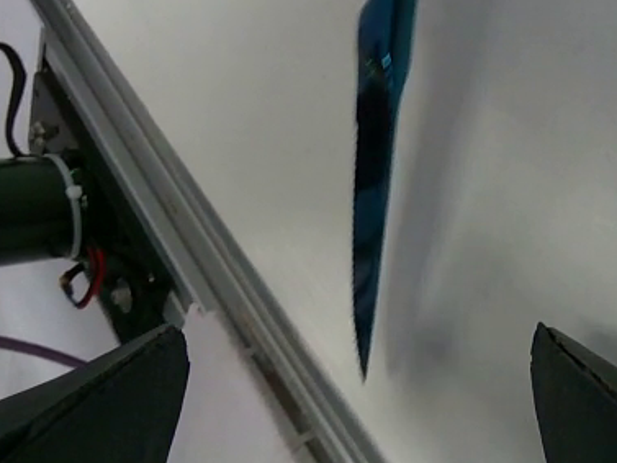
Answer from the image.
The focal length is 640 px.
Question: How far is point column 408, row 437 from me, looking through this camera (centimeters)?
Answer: Roughly 21.9 cm.

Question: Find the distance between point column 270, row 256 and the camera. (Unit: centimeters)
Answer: Roughly 27.4 cm.

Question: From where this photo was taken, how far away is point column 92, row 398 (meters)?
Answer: Roughly 0.105 m.

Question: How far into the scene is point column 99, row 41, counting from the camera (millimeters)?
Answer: Roughly 393 mm.

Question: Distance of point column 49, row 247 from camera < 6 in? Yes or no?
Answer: No.

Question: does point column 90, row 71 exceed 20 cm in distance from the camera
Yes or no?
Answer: Yes.

